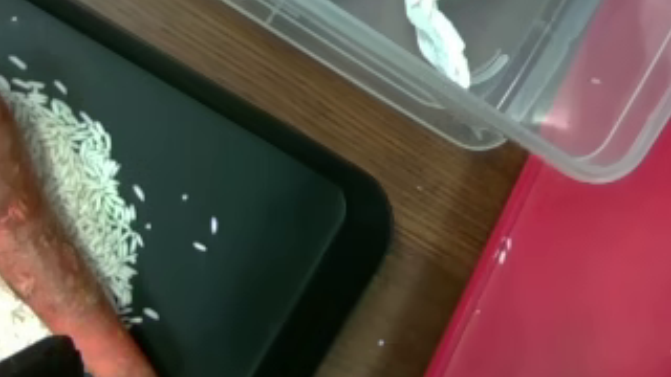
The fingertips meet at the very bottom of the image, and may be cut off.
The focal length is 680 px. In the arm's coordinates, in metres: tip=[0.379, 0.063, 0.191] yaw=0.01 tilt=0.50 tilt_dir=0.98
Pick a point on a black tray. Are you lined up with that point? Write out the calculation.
Black tray: pixel (254, 298)
Going straight down, the gripper lands at: (276, 189)
Gap right in the picture ≈ -0.008 m
Gap up in the picture ≈ -0.047 m
Picture right, in the arm's axes = (cos(yaw), sin(yaw)) = (cos(0.01), sin(0.01)) = (1.000, 0.010)
Picture up, in the arm's axes = (-sin(yaw), cos(yaw)) = (-0.010, 1.000)
Move = gap right * picture right + gap up * picture up = -0.008 * (1.000, 0.010) + (-0.047) * (-0.010, 1.000) = (-0.008, -0.047) m
Goal = tip + move = (0.379, 0.063) + (-0.008, -0.047) = (0.371, 0.016) m
Length of the move = sqrt((-0.008)^2 + (-0.047)^2) = 0.048 m
Lined up (within 0.02 m)? 0.048 >= 0.02, so no
